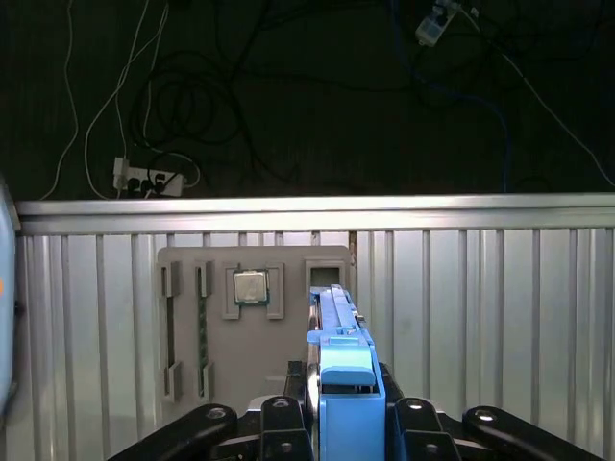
Give me the range from the camera to the grey fixture tray at pixel (x=258, y=351).
A. 0.236 m
B. 0.410 m
C. 0.712 m
D. 1.237 m
B. 0.410 m

How much more remote from the camera is the point at (x=57, y=93) than the processor chip at pixel (x=253, y=287)?
A. 0.412 m
B. 0.200 m
C. 0.848 m
C. 0.848 m

From the camera, how far is the ribbed metal table at pixel (x=479, y=306)?
A. 0.413 m
B. 0.777 m
A. 0.413 m

how far the processor chip at pixel (x=253, y=287) from the grey fixture tray at pixel (x=258, y=351)
A. 0.019 m
B. 0.073 m
C. 0.037 m
B. 0.073 m

Now find how far the disk at pixel (x=336, y=331) is from the ribbed metal table at pixel (x=479, y=306).
A. 0.323 m
B. 0.221 m
A. 0.323 m

Let me know whether the disk at pixel (x=336, y=331) is farther from the camera than 0.064 m.
A. No
B. Yes
B. Yes

